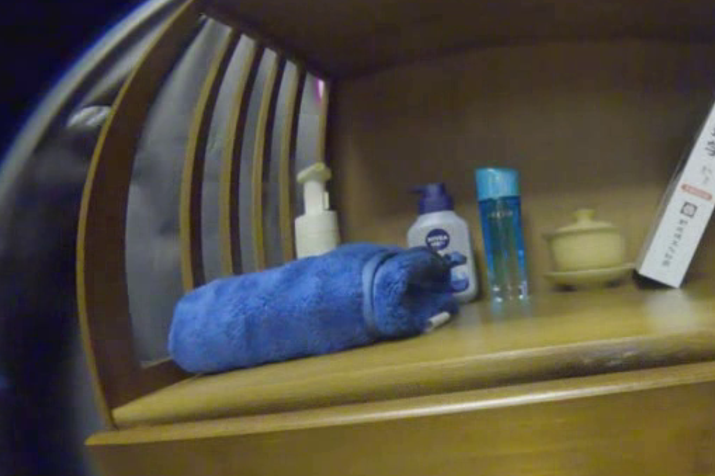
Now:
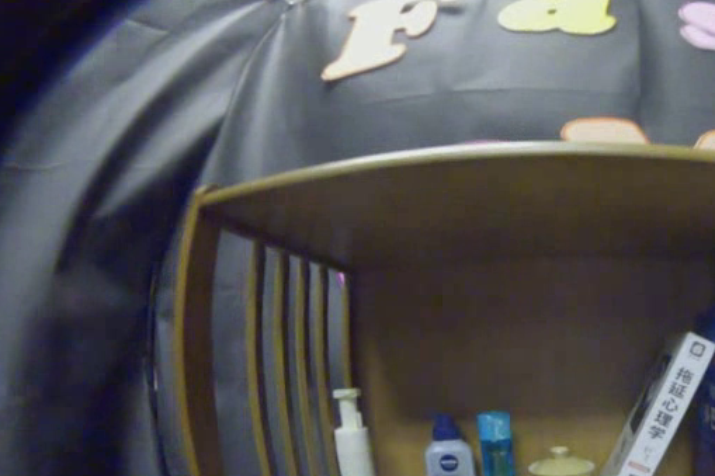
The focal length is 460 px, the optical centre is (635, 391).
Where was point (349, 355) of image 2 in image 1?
[323, 158]
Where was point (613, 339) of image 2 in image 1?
[641, 112]
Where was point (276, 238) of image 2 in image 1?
[252, 25]
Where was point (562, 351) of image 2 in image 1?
[580, 125]
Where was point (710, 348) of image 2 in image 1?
out of view
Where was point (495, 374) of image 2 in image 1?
[498, 154]
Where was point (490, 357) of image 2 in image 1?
[493, 137]
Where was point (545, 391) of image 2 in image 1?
[561, 168]
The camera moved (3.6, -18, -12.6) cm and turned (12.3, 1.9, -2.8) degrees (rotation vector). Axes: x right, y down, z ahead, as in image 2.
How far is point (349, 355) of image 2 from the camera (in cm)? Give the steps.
Same point in image 1: (323, 158)
Lens distortion: too large to triangulate
Depth by eye ≈ 52.7 cm
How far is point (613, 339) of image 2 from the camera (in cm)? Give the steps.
Same point in image 1: (641, 112)
Lens distortion: too large to triangulate
Depth by eye ≈ 62.5 cm
